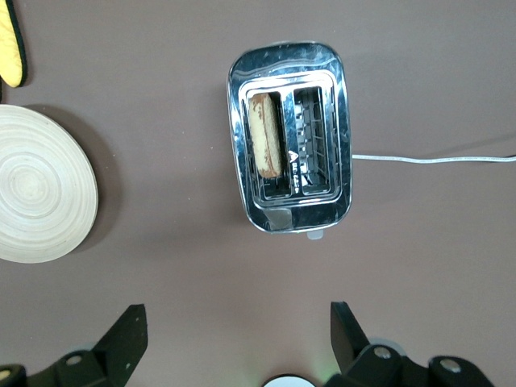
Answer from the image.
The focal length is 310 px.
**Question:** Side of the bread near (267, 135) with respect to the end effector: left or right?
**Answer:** Looks like right.

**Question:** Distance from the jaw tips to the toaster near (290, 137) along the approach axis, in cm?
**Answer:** Still 25.7 cm.

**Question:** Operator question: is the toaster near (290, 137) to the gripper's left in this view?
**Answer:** No.

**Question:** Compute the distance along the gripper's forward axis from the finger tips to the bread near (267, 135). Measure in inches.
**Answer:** Roughly 10.3 in.

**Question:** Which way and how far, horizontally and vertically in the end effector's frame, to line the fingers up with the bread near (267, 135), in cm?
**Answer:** The gripper should go 2.3 cm right and 10.9 cm up.

